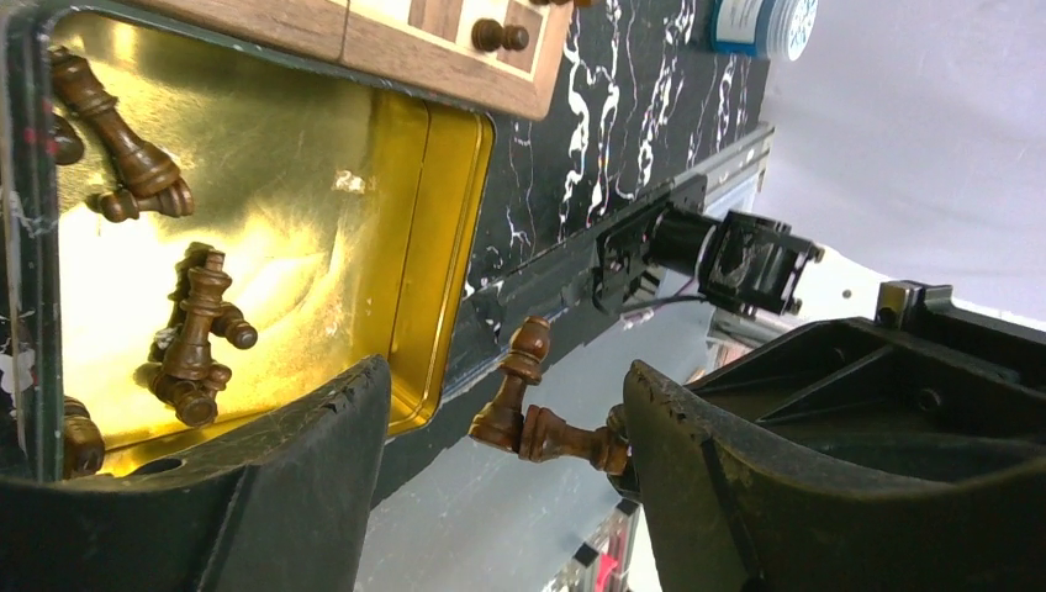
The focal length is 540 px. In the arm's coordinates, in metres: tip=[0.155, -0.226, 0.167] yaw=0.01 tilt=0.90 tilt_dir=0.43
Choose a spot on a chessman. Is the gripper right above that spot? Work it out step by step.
Chessman: pixel (535, 437)
Spot straight below the gripper: (251, 222)
Offset right in the picture: about 0.003 m
Offset up in the picture: about -0.024 m
Picture right, in the arm's axes = (cos(yaw), sin(yaw)) = (cos(0.01), sin(0.01)) = (1.000, 0.010)
Picture up, in the arm's axes = (-sin(yaw), cos(yaw)) = (-0.010, 1.000)
Move = offset right * picture right + offset up * picture up = 0.003 * (1.000, 0.010) + (-0.024) * (-0.010, 1.000) = (0.003, -0.024) m
Goal = tip + move = (0.155, -0.226) + (0.003, -0.024) = (0.158, -0.250) m
Length of the move = sqrt(0.003^2 + (-0.024)^2) = 0.024 m
Lined up (within 0.02 m)? 0.024 >= 0.02, so no
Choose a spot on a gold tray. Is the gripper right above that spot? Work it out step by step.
Gold tray: pixel (336, 167)
Spot straight below the gripper: (251, 222)
Offset right in the picture: about 0.044 m
Offset up in the picture: about 0.014 m
Picture right, in the arm's axes = (cos(yaw), sin(yaw)) = (cos(0.01), sin(0.01)) = (1.000, 0.010)
Picture up, in the arm's axes = (-sin(yaw), cos(yaw)) = (-0.010, 1.000)
Move = offset right * picture right + offset up * picture up = 0.044 * (1.000, 0.010) + 0.014 * (-0.010, 1.000) = (0.044, 0.014) m
Goal = tip + move = (0.155, -0.226) + (0.044, 0.014) = (0.199, -0.212) m
Length of the move = sqrt(0.044^2 + 0.014^2) = 0.046 m
Lined up (within 0.02 m)? 0.046 >= 0.02, so no
